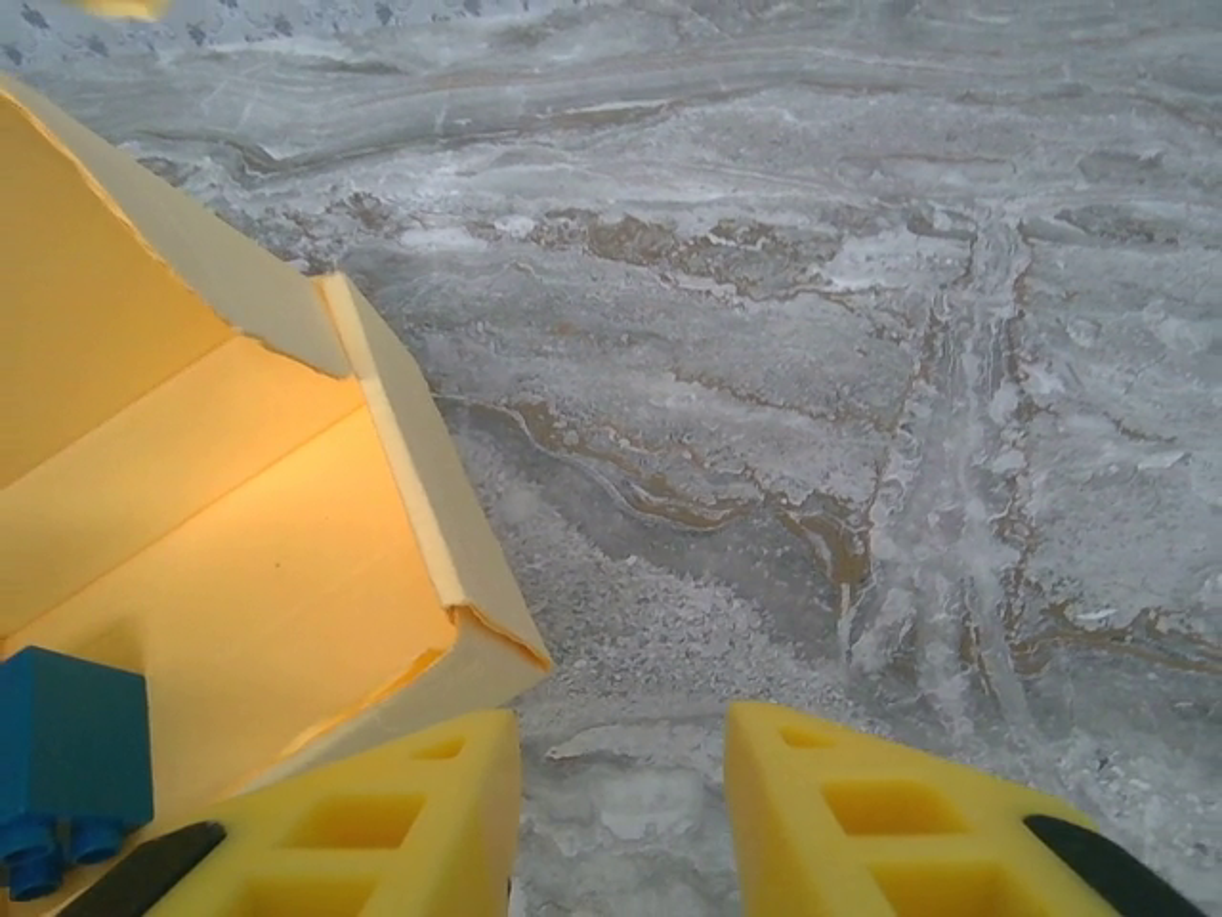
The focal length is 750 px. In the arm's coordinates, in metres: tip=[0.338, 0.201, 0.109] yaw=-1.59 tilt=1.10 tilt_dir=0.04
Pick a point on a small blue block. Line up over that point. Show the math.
Small blue block: pixel (67, 763)
Going straight down, the gripper lands at: (670, 866)
Error right in the image ≈ -0.126 m
Error up in the image ≈ 0.018 m
Image right, in the arm's axes = (cos(yaw), sin(yaw)) = (cos(-1.59), sin(-1.59)) = (-0.019, -1.000)
Image up, in the arm's axes = (-sin(yaw), cos(yaw)) = (1.000, -0.019)
Move = error right × image right + error up × image up = -0.126 × (-0.019, -1.000) + 0.018 × (1.000, -0.019) = (0.020, 0.126) m
Target = tip + move = (0.338, 0.201) + (0.020, 0.126) = (0.358, 0.327) m
Length of the move = √(0.020² + 0.126²) = 0.128 m
Lined up before the move (within 0.02 m)? 0.128 ≥ 0.02, so no
